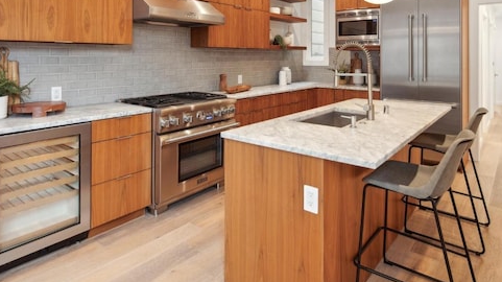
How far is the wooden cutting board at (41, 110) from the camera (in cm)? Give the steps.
Edges: (10, 110), (66, 107)
Real span ≈ 38.8 cm
Span in the image = √((66 − 10)² + (110 − 107)²) = 56 px
Focal length ≈ 360 px
Distance = focal length × real span / span in the image = 360 × 38.8 / 56 = 249.4 cm
